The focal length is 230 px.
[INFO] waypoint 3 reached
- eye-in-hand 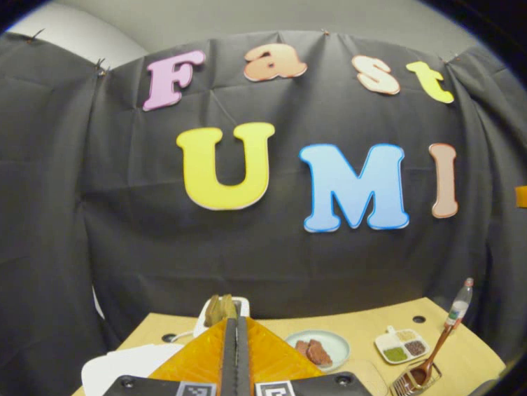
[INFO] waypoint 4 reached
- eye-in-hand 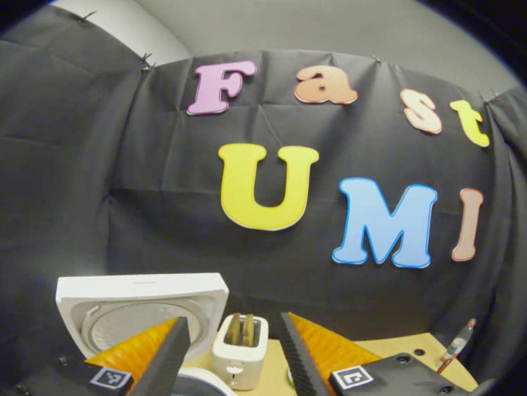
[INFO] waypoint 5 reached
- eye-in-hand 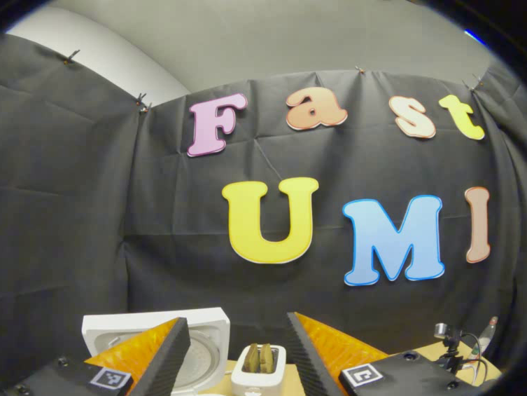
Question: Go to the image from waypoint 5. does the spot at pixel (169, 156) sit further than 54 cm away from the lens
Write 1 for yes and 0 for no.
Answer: 1

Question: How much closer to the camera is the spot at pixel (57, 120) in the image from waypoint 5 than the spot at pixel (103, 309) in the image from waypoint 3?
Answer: 21.9 cm.

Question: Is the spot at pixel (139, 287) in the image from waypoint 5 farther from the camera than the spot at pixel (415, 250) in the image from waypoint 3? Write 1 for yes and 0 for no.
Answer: 1

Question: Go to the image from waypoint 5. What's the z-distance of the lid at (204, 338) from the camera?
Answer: Approximately 30.9 cm.

